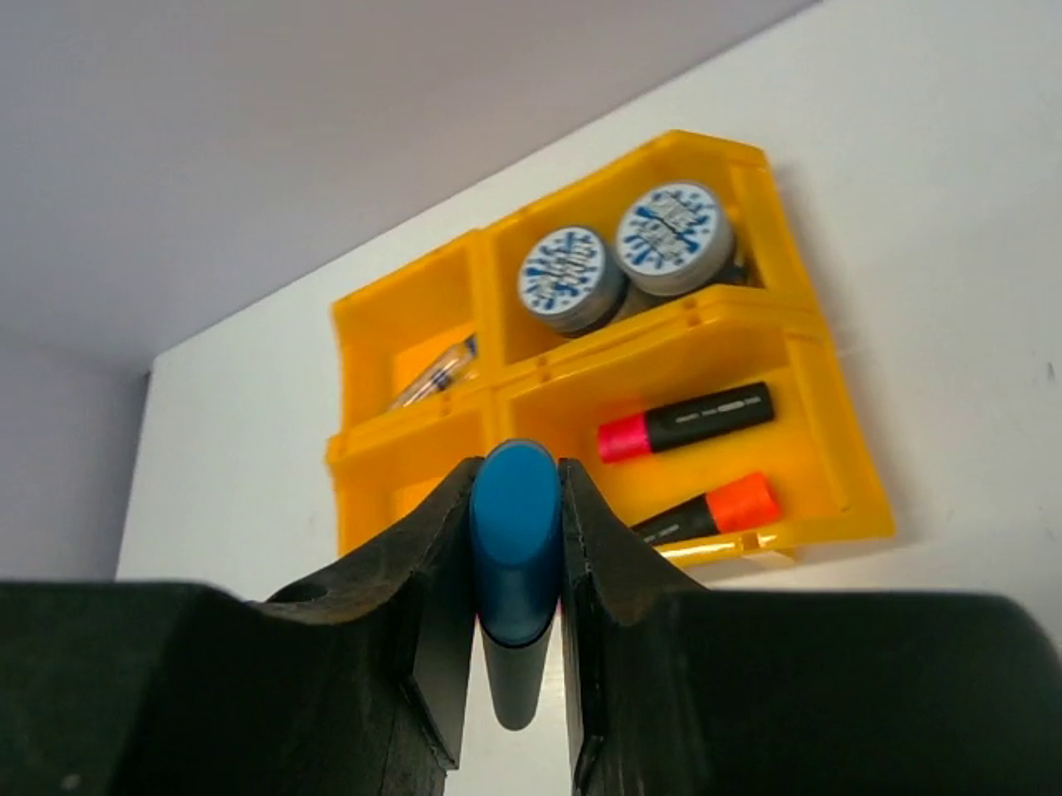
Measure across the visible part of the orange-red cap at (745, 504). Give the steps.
Physical size: about 3.3 cm
Edge pixels: (712, 518), (771, 494)
Size in the image = sqrt((771 - 712)^2 + (518 - 494)^2) = 64 px
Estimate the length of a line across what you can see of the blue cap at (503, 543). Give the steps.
Physical size: about 1.3 cm
Edge pixels: (473, 544), (560, 542)
Size in the image = sqrt((560 - 473)^2 + (544 - 542)^2) = 87 px
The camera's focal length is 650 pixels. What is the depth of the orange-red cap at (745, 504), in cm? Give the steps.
Distance from the camera = focal length * physical size / size in the image = 650 * 3.3 / 64 = 33.5 cm
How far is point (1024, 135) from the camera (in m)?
0.34
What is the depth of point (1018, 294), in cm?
32.3
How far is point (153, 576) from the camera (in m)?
0.64
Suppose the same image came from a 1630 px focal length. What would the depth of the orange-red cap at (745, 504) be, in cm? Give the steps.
Distance from the camera = focal length * physical size / size in the image = 1630 * 3.3 / 64 = 84.0 cm
